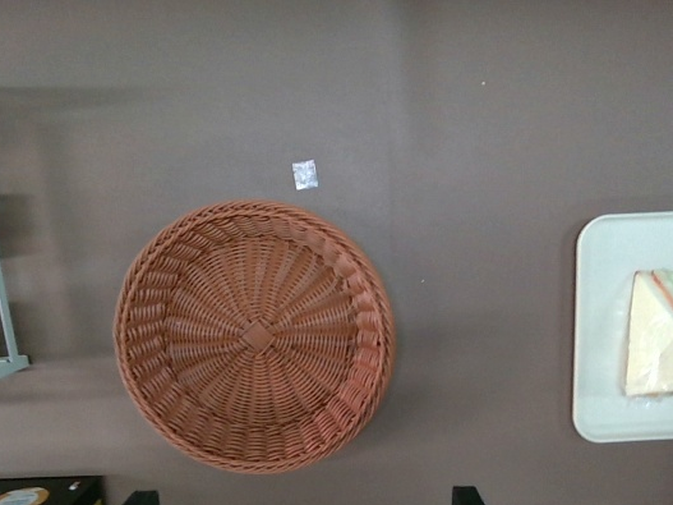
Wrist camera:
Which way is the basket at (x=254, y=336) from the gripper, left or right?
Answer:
left
